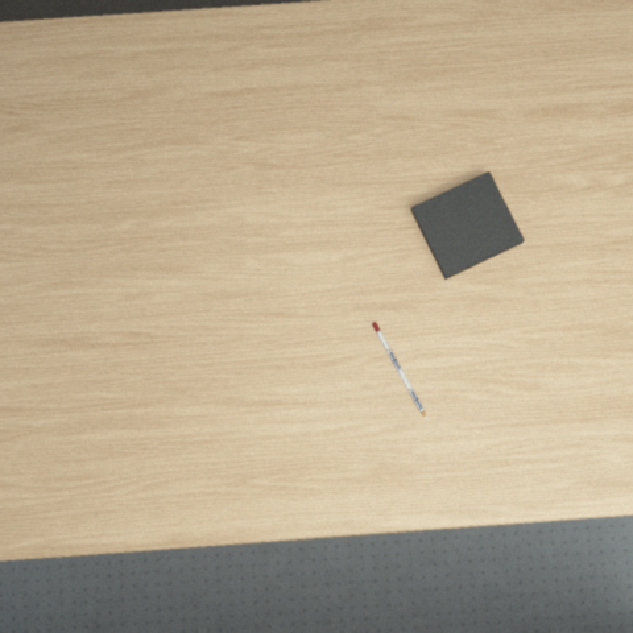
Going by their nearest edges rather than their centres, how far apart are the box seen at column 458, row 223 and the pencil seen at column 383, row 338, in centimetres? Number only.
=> 10.7
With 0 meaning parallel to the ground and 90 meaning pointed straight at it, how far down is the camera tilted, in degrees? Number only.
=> 80
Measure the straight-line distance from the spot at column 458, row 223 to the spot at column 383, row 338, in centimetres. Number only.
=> 18.0
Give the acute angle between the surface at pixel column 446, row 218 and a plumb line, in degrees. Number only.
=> 90
